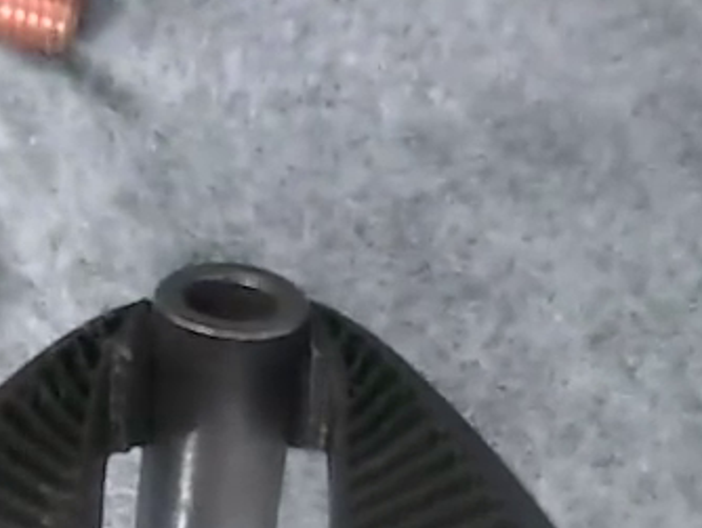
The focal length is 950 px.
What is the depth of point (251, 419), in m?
0.113
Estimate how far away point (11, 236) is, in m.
0.127
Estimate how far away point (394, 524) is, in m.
0.089
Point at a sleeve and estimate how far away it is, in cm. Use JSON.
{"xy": [215, 436], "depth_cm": 11.3}
